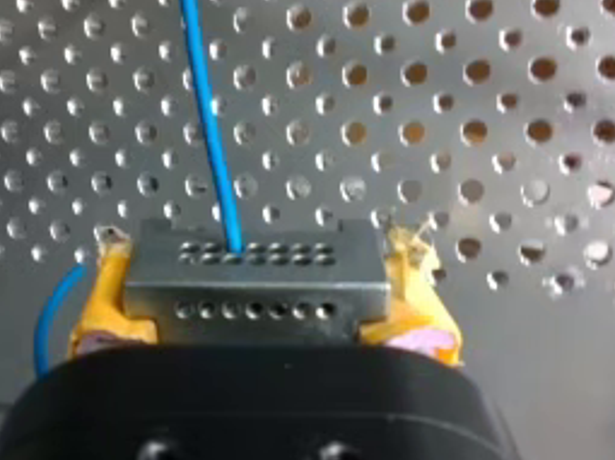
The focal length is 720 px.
Along the camera's viewing axis, the connector at (252, 275) is 0.12 m out.
The distance from the camera to pixel (242, 449) is 0.07 m.
In this image, the depth of pixel (116, 189) is roughly 0.28 m.
